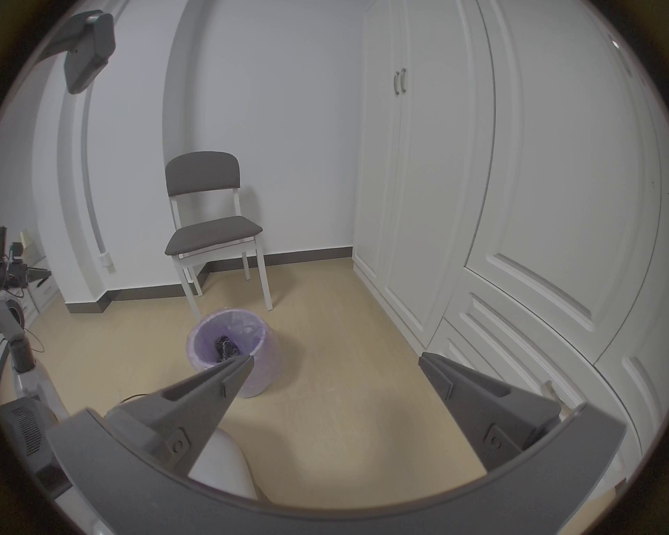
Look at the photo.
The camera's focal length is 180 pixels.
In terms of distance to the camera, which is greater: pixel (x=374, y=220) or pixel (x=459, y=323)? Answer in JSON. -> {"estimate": "pixel (x=374, y=220)"}
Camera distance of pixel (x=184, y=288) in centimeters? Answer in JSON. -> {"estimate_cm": 58.4}
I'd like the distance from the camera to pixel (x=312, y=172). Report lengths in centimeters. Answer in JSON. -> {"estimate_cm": 111.2}
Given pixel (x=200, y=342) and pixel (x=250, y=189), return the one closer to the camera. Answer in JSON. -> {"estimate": "pixel (x=200, y=342)"}
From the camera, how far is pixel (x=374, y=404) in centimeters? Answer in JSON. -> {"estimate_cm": 50.8}
